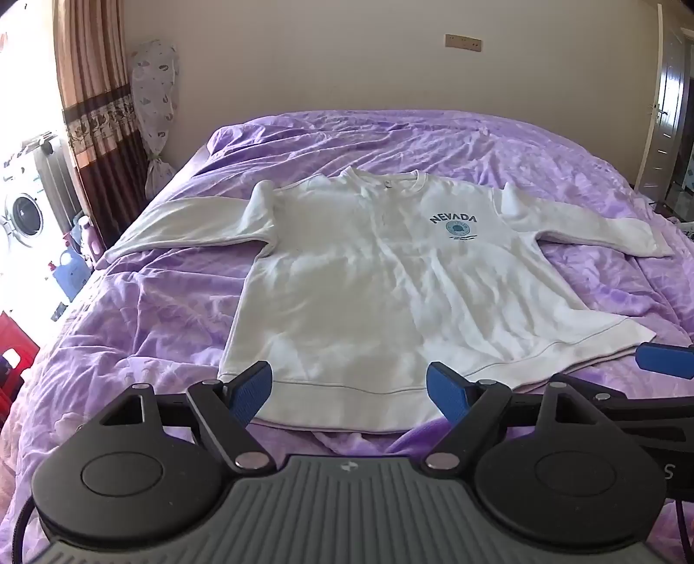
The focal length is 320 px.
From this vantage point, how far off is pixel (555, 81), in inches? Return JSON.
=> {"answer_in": 63.5}
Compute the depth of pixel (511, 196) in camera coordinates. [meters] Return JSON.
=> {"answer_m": 0.659}
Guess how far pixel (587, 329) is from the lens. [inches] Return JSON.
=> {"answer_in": 12.7}
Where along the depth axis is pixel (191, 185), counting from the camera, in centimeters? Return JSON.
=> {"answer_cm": 64.3}
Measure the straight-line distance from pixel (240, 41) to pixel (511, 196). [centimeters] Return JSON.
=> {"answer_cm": 187.3}
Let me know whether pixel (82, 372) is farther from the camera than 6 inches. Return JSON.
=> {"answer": true}
